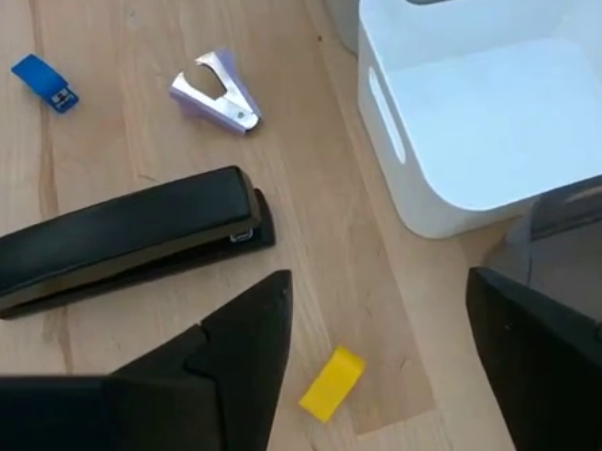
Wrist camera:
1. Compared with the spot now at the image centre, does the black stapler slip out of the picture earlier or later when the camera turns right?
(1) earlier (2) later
1
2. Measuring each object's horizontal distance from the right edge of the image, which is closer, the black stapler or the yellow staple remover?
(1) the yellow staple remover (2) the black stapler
1
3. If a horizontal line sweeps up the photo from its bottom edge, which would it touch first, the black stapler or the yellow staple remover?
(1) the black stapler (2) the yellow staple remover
2
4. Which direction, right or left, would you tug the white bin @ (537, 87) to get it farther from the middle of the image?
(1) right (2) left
1
